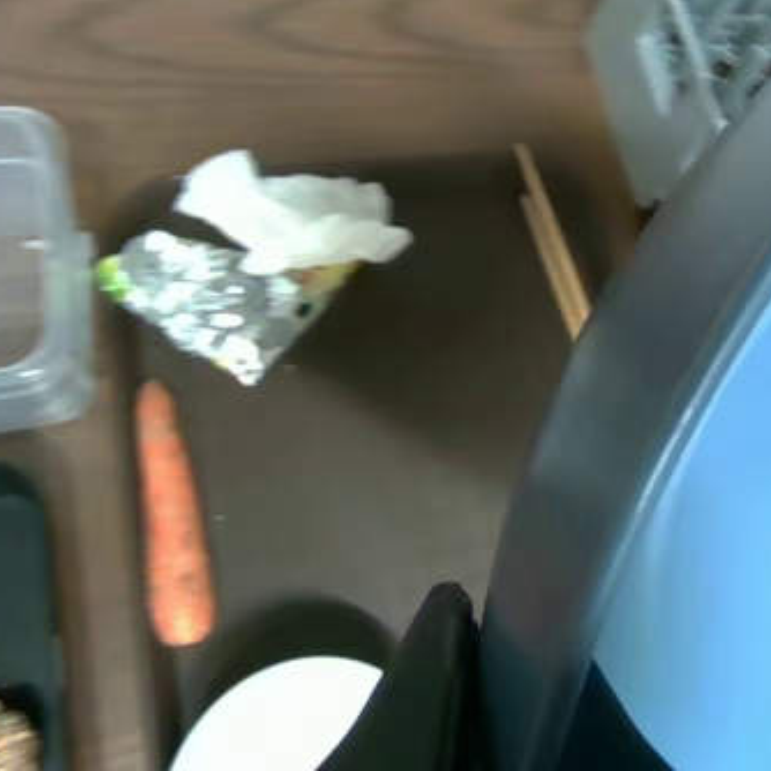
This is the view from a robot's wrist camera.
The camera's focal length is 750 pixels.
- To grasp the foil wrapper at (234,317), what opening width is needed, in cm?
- 6.1 centimetres
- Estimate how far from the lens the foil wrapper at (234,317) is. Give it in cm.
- 40.8 centimetres
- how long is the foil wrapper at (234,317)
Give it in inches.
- 4.2 inches
